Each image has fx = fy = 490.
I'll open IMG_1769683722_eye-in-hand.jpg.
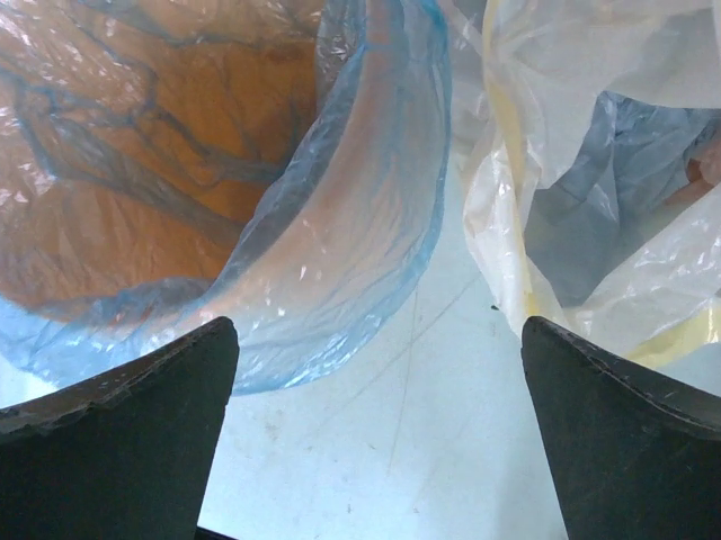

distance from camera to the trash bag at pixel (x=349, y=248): 18.9 cm.
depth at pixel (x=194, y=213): 34.8 cm.
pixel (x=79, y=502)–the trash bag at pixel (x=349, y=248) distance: 12.8 cm.
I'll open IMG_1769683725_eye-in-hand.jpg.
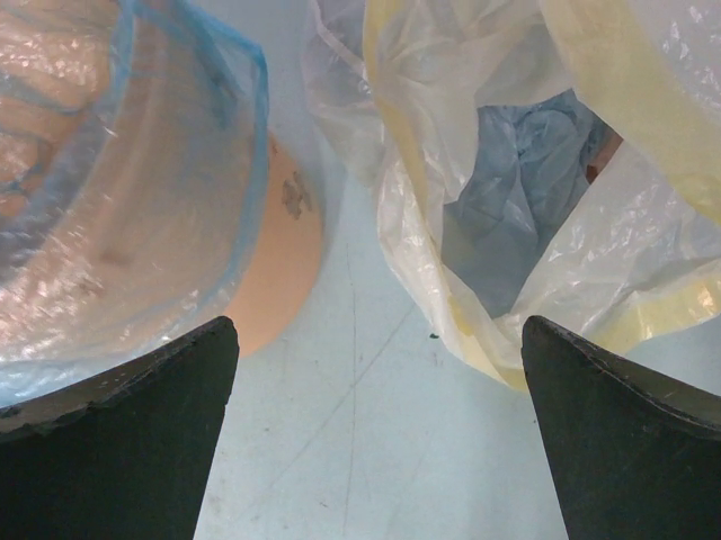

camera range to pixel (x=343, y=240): 43.3 cm.
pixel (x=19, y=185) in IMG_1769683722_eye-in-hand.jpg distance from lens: 25.1 cm.
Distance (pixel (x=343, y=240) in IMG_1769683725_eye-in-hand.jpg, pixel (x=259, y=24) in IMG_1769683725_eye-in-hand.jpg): 26.8 cm.
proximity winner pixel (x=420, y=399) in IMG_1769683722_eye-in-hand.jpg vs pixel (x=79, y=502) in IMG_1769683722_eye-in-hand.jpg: Pixel (x=79, y=502) in IMG_1769683722_eye-in-hand.jpg.
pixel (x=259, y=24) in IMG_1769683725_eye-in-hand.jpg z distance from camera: 52.0 cm.
